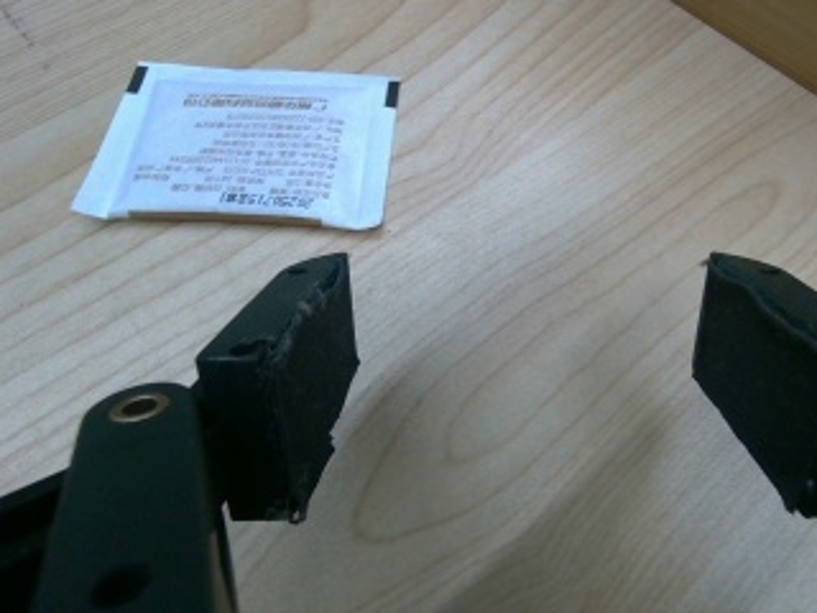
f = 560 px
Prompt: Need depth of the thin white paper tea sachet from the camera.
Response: Somewhere near 137 mm.

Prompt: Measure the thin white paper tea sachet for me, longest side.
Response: I make the thin white paper tea sachet about 70 mm.

